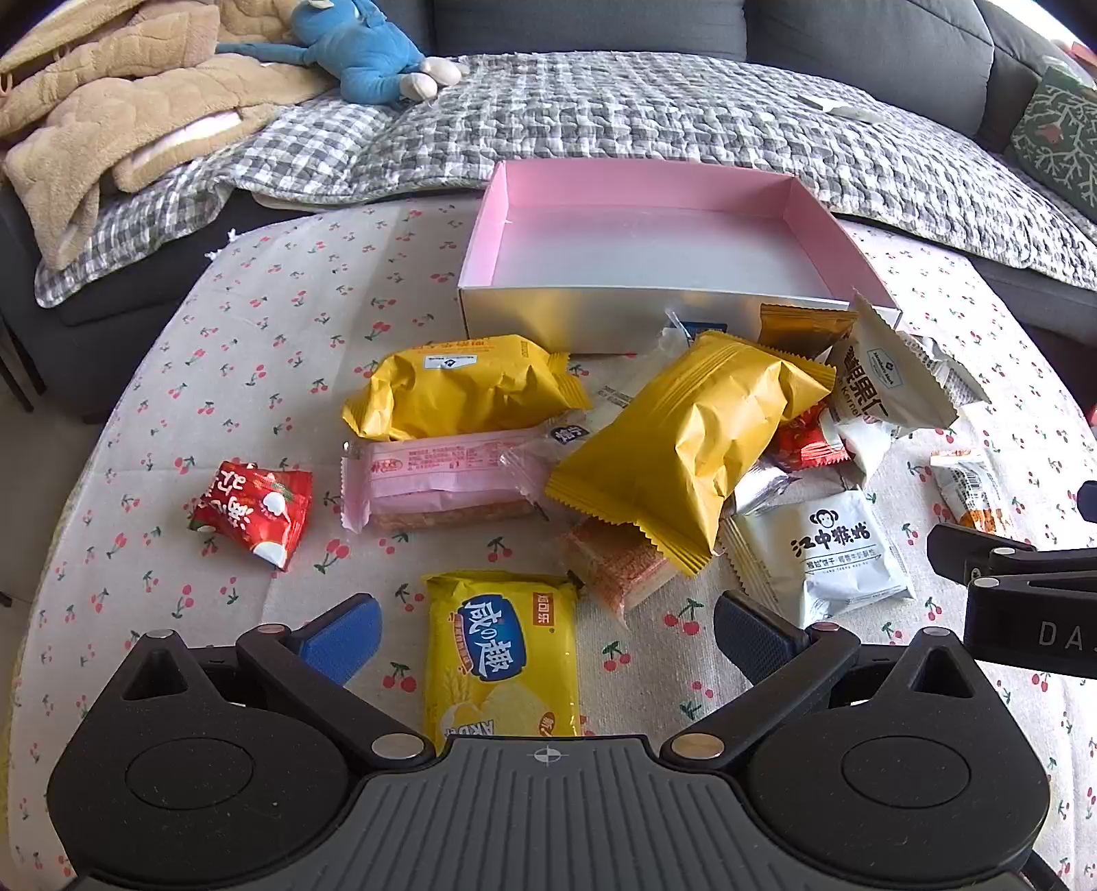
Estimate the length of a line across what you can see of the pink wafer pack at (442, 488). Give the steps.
Actual span: about 3.8 cm
Edge pixels: (438, 437), (445, 524)
Span in the image = sqrt((445 - 438)^2 + (524 - 437)^2) = 87 px
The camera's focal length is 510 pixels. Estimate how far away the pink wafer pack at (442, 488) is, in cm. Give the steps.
Depth = focal length * actual span / span in the image = 510 * 3.8 / 87 = 22.3 cm
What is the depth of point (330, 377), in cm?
28.4
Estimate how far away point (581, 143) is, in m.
0.390
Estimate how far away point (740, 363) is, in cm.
18.7
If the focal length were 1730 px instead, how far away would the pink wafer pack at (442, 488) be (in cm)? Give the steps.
Depth = focal length * actual span / span in the image = 1730 * 3.8 / 87 = 75.6 cm
